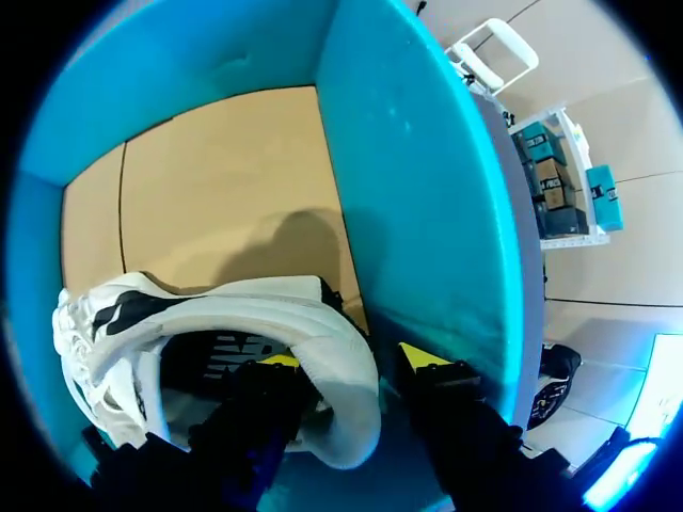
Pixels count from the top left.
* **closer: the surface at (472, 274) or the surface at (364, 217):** The surface at (472, 274).
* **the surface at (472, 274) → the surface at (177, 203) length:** 20.2 cm.
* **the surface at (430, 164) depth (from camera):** 7.1 cm.
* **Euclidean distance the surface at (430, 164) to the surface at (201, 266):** 16.6 cm.
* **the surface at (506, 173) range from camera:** 25.6 cm.
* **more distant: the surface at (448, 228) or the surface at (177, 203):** The surface at (177, 203).
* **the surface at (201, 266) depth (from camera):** 14.2 cm.
